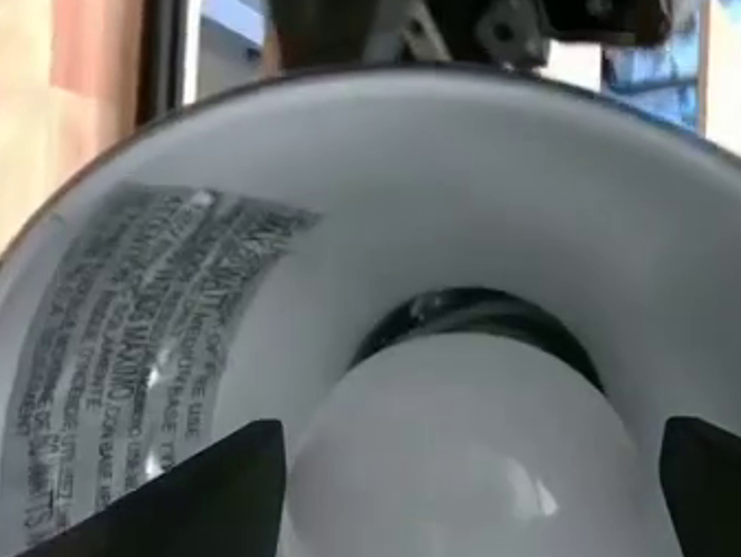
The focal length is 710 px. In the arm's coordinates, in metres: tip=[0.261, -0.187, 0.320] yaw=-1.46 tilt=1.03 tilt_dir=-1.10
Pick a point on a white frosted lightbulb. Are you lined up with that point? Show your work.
White frosted lightbulb: pixel (465, 500)
Going straight down, the gripper lands at: (481, 446)
Gap right in the picture ~ -0.009 m
Gap up in the picture ~ -0.006 m
Picture right, in the arm's axes = (cos(yaw), sin(yaw)) = (cos(-1.46), sin(-1.46)) = (0.111, -0.994)
Picture up, in the arm's axes = (-sin(yaw), cos(yaw)) = (0.994, 0.111)
Move = gap right * picture right + gap up * picture up = -0.009 * (0.111, -0.994) + (-0.006) * (0.994, 0.111) = (-0.007, 0.008) m
Goal = tip + move = (0.261, -0.187) + (-0.007, 0.008) = (0.254, -0.179) m
Length of the move = sqrt((-0.007)**2 + 0.008**2) = 0.011 m
Lined up (within 0.02 m)? 0.011 < 0.02, so yes
